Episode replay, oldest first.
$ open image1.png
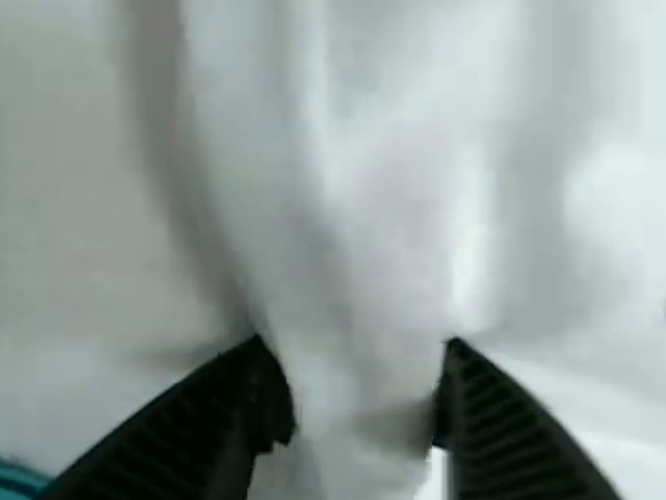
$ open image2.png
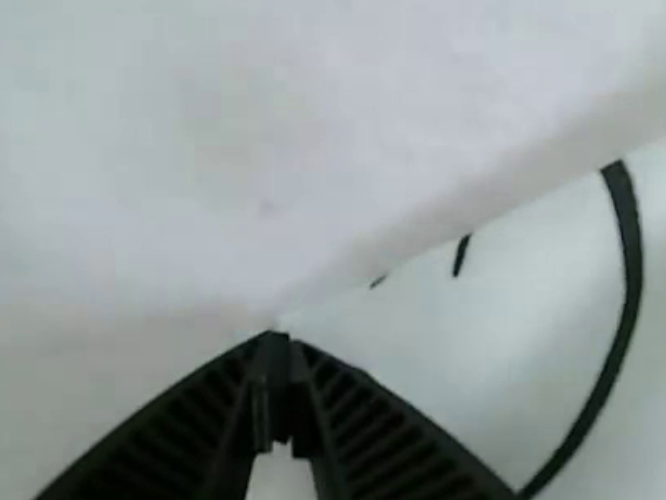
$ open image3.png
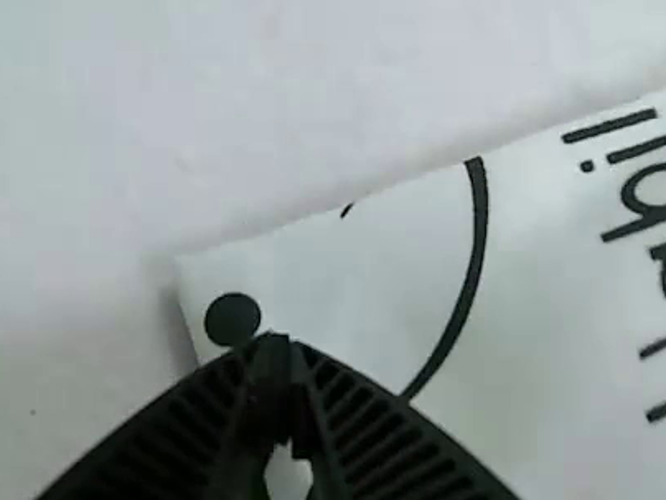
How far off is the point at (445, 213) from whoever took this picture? 0.163 meters
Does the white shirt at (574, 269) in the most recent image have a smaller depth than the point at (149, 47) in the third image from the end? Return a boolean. false
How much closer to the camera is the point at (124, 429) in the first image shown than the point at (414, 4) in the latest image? 0.069 meters
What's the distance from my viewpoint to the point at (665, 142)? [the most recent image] 0.166 meters
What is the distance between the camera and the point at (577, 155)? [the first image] 0.116 meters
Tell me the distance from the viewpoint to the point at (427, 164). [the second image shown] 0.133 meters
